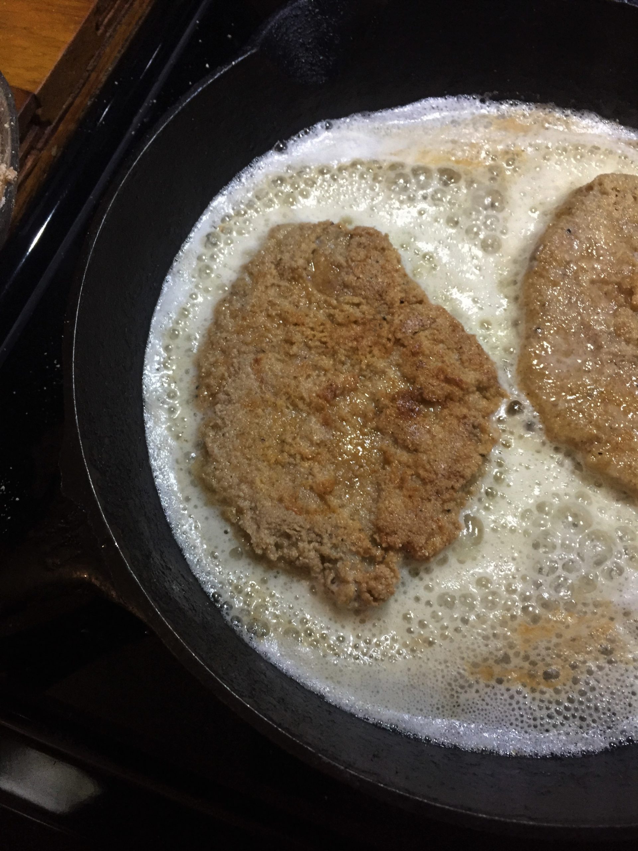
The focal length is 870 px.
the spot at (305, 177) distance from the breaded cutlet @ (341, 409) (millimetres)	112
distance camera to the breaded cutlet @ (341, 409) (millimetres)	316
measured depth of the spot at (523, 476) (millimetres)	329
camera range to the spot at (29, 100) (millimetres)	331
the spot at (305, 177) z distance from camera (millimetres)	367
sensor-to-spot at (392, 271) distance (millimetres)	332
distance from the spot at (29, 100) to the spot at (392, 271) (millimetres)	153
